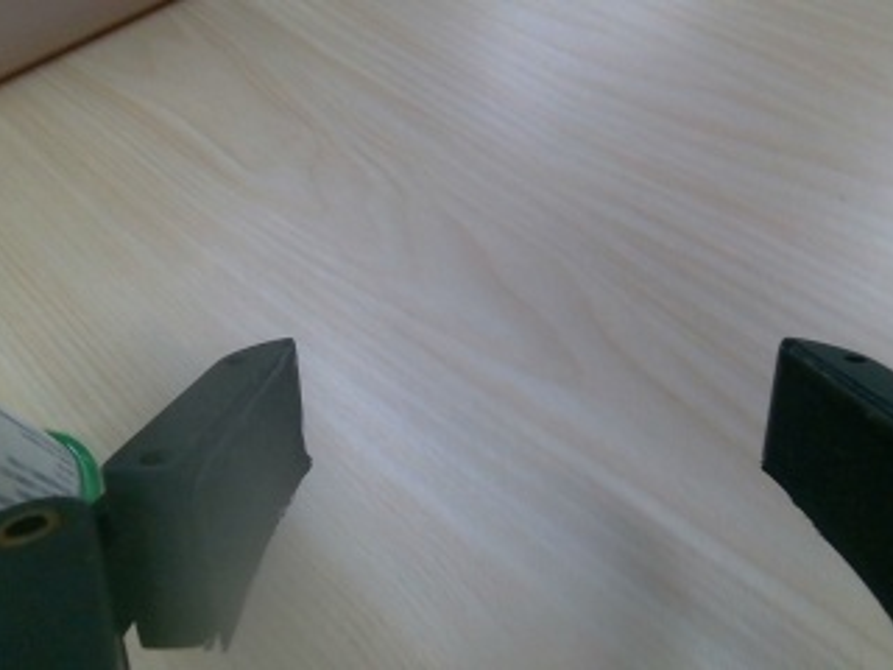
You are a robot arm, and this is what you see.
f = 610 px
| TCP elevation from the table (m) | 0.045 |
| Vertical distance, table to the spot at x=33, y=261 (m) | 0.000 |
